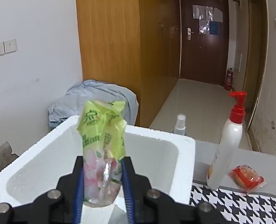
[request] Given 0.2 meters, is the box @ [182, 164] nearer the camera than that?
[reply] Yes
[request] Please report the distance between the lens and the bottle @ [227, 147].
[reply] Roughly 0.276 meters.
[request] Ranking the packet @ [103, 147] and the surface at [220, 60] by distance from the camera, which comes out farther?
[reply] The surface at [220, 60] is the more distant one.
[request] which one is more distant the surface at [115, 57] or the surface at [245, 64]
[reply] The farther one is the surface at [245, 64].
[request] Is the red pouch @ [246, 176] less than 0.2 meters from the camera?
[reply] No
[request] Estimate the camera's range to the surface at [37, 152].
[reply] Roughly 0.167 meters from the viewpoint.
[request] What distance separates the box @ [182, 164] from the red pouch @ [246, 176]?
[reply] 0.269 meters or so.
